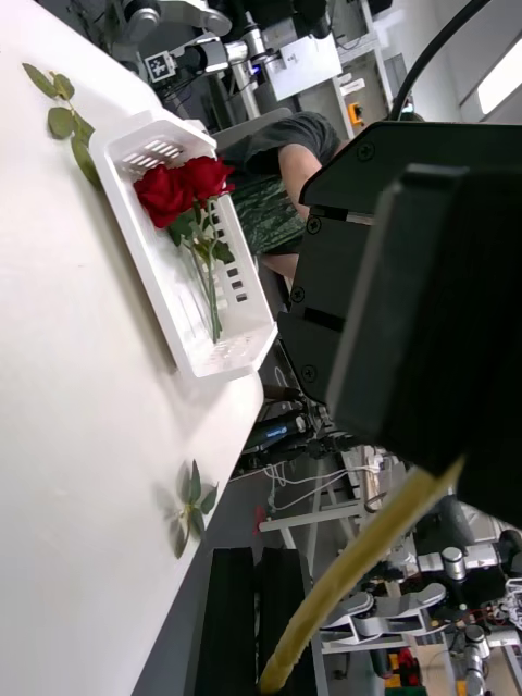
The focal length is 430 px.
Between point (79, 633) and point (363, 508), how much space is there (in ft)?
8.047

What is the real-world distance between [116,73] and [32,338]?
585 mm

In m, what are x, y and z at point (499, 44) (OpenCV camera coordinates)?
(2.259, -2.858, 3.956)

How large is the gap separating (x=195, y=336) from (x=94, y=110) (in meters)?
0.365

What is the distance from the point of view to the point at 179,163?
734 mm

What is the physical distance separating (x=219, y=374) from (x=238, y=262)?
278 mm

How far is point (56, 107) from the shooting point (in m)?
0.523

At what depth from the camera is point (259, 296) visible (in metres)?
0.806

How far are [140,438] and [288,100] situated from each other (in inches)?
111.54

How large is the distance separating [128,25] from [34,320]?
174.8 centimetres

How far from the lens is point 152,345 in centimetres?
58.8

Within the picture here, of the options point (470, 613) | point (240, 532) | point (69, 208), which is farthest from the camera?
point (240, 532)

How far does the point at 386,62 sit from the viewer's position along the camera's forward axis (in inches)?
191.26

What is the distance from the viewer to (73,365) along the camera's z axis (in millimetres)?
424

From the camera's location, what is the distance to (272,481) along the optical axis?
10.222 ft

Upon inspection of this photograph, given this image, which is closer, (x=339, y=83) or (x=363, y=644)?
(x=363, y=644)

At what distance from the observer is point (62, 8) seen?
1817 mm

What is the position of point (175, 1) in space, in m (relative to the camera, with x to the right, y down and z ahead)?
(-0.314, -1.316, 1.597)

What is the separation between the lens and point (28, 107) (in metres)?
0.472

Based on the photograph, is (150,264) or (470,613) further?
(470,613)

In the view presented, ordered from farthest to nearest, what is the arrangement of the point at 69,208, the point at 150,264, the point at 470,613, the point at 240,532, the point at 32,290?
the point at 240,532, the point at 470,613, the point at 150,264, the point at 69,208, the point at 32,290

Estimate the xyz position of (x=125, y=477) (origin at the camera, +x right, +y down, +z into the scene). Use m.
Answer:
(-0.142, 0.139, 0.454)
